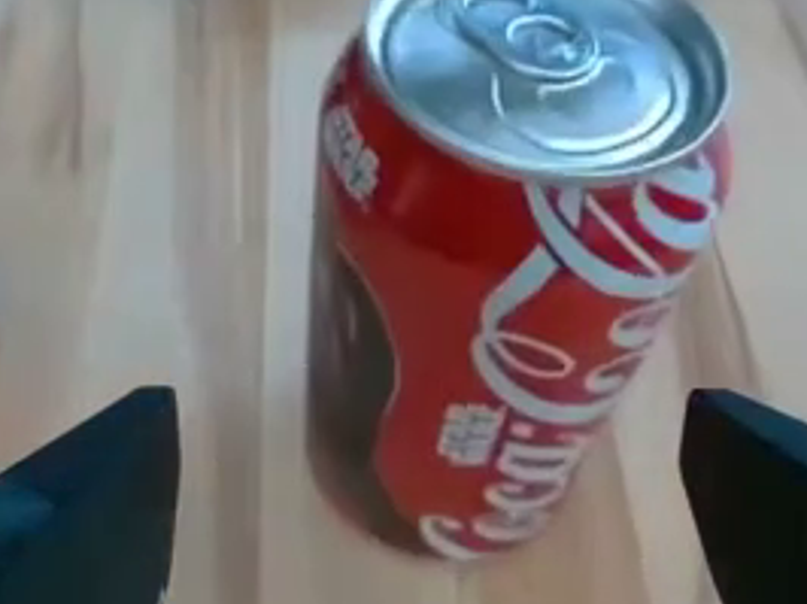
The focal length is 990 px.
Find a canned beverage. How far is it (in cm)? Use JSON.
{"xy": [523, 168], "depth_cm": 13.1}
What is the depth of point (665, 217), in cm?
13.8
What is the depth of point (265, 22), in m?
0.335
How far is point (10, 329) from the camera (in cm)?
25.2
